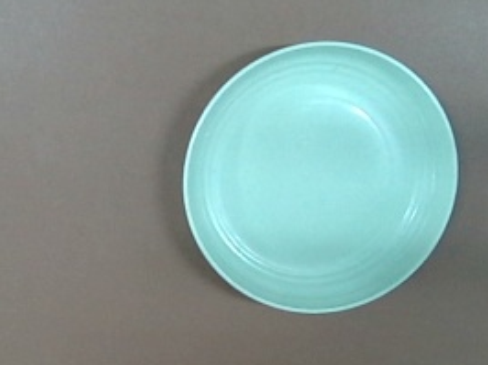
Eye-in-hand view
Prompt: For horizontal centring in the photo, must the mint-green plate seen at column 321, row 160 travel left or right?
a: left
b: right
Response: a: left

Prompt: With an aperture of 0.4 metres, is the gripper too narrow for the mint-green plate seen at column 321, row 160?
a: No
b: Yes
Response: a: No

